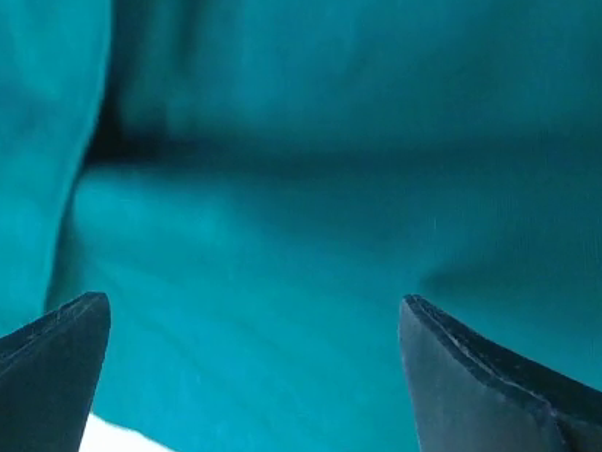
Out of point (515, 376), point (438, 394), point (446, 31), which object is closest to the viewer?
point (515, 376)

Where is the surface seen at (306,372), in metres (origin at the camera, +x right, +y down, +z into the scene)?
(0.002, 0.061, 0.235)

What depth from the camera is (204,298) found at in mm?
231

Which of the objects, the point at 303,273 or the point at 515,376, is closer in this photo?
the point at 515,376

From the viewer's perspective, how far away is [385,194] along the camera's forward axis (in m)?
0.187

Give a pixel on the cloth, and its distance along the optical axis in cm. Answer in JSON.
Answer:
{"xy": [251, 314], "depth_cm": 22.8}

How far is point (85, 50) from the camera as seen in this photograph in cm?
16.9

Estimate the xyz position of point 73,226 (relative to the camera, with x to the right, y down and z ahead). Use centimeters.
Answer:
(-8.6, 0.0, 21.1)

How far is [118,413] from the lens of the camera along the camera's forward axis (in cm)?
30.3

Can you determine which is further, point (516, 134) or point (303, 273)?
point (303, 273)

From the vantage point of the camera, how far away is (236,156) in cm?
20.2

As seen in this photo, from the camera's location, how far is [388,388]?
0.225m

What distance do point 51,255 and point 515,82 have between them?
0.178 m

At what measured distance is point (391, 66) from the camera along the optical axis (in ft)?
0.561

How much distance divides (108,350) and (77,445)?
159mm

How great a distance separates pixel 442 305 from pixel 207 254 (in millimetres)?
84

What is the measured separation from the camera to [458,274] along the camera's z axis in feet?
0.627
